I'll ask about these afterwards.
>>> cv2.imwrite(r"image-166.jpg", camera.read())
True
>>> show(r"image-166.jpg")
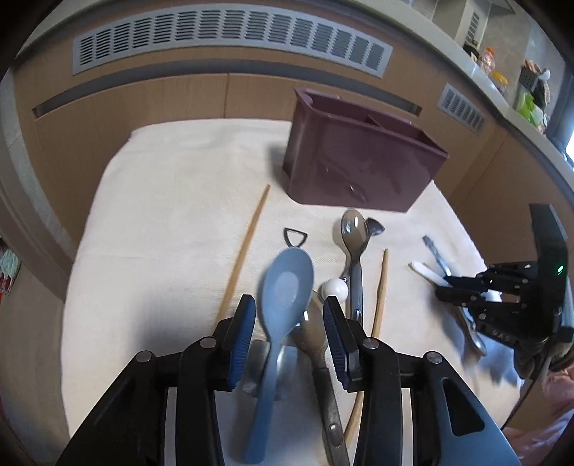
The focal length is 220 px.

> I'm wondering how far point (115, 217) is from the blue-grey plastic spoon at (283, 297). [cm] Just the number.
18.4
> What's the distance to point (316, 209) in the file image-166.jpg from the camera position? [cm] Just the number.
23.5
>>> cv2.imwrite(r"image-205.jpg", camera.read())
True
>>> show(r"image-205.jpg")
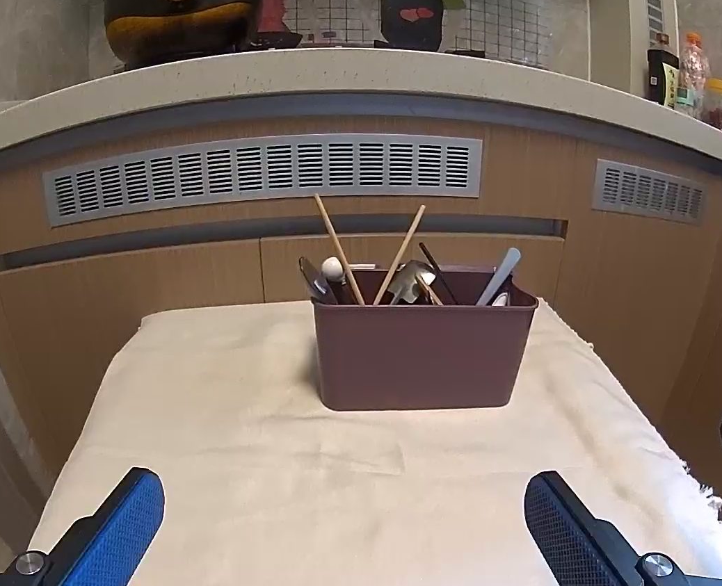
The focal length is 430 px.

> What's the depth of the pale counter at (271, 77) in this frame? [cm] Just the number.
43.7
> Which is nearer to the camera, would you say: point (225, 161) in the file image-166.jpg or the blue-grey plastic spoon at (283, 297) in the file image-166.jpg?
blue-grey plastic spoon at (283, 297) in the file image-166.jpg
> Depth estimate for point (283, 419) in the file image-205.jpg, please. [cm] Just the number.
35.2
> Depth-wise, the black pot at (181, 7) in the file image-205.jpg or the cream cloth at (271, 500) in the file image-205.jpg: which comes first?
cream cloth
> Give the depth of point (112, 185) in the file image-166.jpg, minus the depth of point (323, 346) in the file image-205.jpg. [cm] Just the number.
-14.5
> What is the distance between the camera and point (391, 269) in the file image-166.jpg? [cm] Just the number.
20.6
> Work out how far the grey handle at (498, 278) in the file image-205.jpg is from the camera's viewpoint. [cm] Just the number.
38.8
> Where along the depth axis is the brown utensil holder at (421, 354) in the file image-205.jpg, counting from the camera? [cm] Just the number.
34.2
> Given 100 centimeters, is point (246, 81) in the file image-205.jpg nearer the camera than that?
yes
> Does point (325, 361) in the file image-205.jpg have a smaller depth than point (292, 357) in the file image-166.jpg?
no
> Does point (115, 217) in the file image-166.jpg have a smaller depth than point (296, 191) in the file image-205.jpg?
yes
